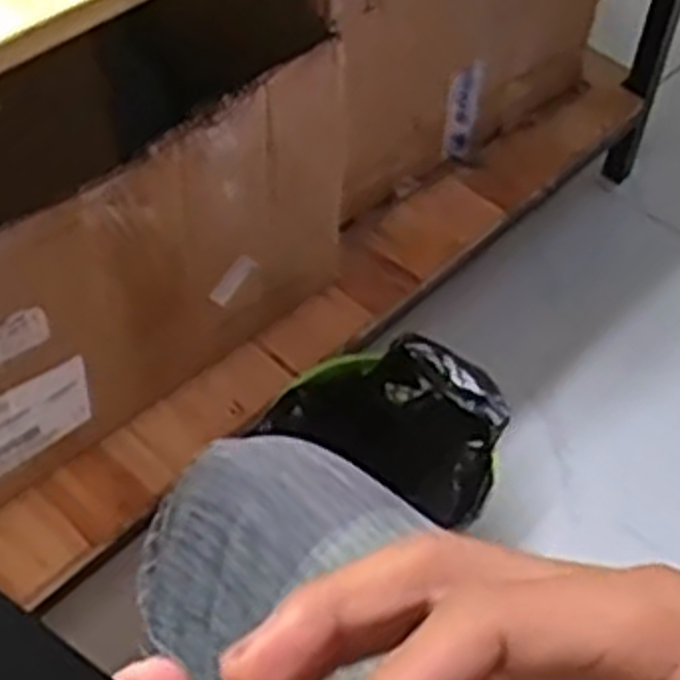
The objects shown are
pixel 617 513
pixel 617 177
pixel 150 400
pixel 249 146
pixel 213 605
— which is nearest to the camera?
pixel 213 605

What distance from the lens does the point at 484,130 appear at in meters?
1.209

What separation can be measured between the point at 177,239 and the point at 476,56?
40.5 centimetres

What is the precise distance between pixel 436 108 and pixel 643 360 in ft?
1.150

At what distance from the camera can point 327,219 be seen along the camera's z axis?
1068 millimetres

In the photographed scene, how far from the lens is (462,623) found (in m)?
0.245

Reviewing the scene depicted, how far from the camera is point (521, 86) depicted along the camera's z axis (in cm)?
119.1

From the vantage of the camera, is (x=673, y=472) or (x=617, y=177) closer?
(x=673, y=472)

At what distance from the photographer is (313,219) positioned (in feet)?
3.423

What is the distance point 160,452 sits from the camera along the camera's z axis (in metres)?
1.009

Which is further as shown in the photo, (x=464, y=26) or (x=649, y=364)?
(x=649, y=364)

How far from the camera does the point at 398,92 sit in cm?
107.4

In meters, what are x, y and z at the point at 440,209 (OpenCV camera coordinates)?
(0.104, -0.135, 1.184)

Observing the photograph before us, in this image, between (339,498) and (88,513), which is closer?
(339,498)

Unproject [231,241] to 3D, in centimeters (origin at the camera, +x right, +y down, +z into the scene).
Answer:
(-9.2, -8.4, 97.5)

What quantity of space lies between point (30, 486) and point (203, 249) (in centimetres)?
25.4

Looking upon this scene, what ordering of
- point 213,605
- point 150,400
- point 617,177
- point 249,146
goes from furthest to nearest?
point 617,177 → point 150,400 → point 249,146 → point 213,605

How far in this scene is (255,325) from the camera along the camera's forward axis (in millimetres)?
1064

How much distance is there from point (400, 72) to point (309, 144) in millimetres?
147

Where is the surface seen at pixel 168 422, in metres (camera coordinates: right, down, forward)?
(-0.151, 0.072, 1.027)

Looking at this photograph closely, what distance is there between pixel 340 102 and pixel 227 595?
1.664ft

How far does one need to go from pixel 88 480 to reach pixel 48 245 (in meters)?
0.262

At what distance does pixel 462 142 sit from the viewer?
47.31 inches
